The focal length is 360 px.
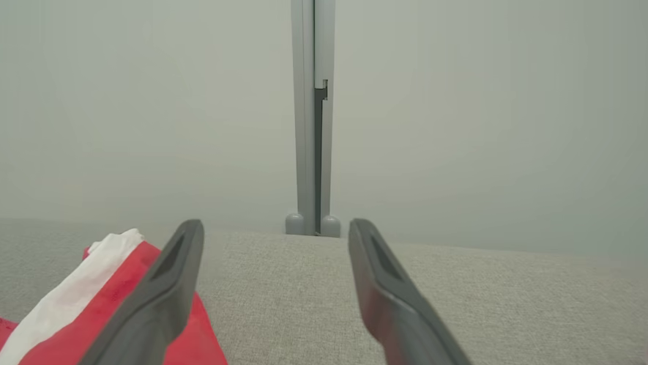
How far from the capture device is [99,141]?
727 millimetres

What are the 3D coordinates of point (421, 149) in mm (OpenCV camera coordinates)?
(168, -58, 671)

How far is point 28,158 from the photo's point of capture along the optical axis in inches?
30.03

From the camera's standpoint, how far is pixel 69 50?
2.154 feet

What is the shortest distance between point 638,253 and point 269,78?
713 mm

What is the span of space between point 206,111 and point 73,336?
57.2cm

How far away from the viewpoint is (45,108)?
2.324 feet

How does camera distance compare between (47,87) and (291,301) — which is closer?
(291,301)

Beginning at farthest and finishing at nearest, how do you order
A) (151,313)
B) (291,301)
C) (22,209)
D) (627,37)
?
(22,209)
(627,37)
(291,301)
(151,313)

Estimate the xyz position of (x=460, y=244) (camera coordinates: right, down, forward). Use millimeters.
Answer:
(256, 119, 731)

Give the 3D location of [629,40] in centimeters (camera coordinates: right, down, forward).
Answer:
(43.6, -20.3, 57.8)

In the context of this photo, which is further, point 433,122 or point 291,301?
point 433,122

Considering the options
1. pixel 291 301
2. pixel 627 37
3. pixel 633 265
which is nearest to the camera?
pixel 291 301

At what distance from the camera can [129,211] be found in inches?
31.06

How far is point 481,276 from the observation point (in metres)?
0.346

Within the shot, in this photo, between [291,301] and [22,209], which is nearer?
[291,301]

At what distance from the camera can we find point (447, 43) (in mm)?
605

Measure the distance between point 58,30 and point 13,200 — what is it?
0.471m

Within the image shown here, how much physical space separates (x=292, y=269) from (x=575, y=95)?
1.774ft

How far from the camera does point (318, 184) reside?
0.735 meters

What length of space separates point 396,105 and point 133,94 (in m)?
0.501

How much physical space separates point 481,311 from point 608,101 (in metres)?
0.494

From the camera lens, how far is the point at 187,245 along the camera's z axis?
0.088 metres
